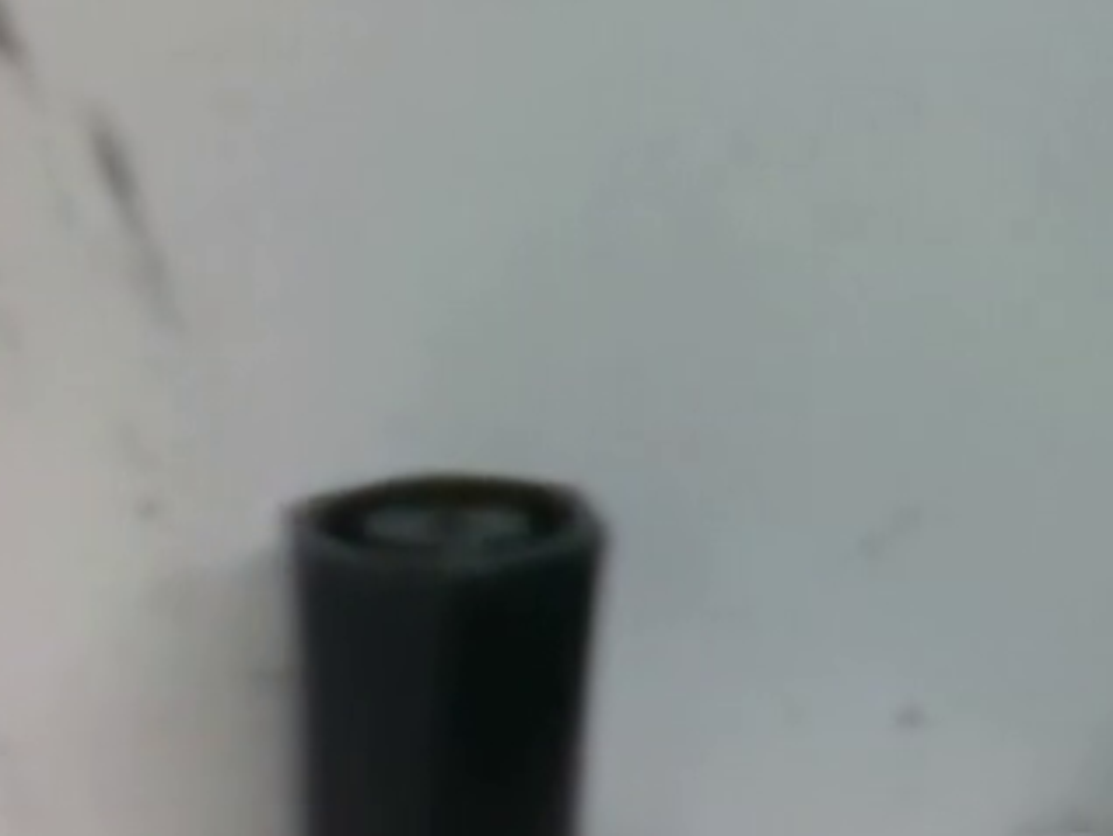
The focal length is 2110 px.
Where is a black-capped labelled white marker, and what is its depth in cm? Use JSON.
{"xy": [442, 589], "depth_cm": 10.2}
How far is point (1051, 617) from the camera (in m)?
0.115
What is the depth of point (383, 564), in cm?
10.2
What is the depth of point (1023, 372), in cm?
11.2
